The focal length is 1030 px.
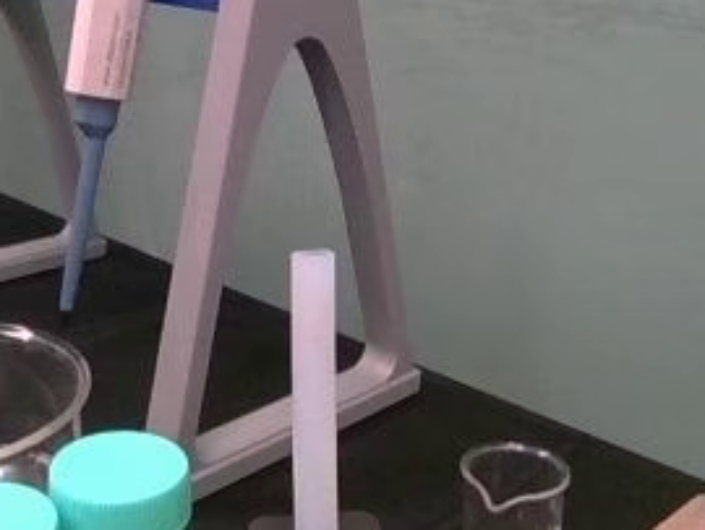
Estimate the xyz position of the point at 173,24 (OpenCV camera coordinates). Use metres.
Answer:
(-0.185, -0.249, 1.037)

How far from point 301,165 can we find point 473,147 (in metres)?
0.198

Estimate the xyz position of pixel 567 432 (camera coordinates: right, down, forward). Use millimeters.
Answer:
(101, 79, 510)

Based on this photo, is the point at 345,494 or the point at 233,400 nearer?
the point at 345,494

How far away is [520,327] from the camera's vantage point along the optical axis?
855mm

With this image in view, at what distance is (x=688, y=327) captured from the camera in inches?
29.69

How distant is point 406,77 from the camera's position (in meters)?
0.860

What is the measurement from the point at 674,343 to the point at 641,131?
154mm

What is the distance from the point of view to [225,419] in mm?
513

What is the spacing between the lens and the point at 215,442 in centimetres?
46.2

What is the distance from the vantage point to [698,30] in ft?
2.252

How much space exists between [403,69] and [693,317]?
299 millimetres

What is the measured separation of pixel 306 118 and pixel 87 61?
1.694 ft

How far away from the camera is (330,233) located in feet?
3.156

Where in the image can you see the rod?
(312, 452)

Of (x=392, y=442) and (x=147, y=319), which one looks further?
(x=147, y=319)

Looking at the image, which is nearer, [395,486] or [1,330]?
[1,330]

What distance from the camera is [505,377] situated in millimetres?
880
